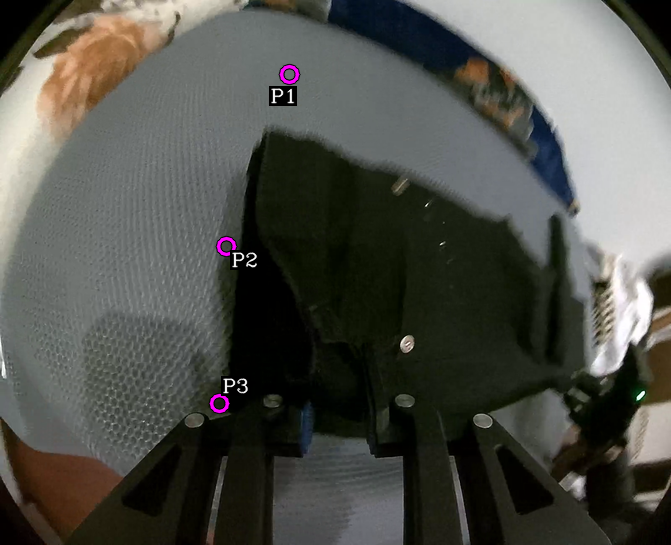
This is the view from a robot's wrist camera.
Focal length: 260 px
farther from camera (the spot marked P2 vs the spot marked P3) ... the spot marked P2
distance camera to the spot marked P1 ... 8.6 inches
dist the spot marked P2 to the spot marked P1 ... 8.6 inches
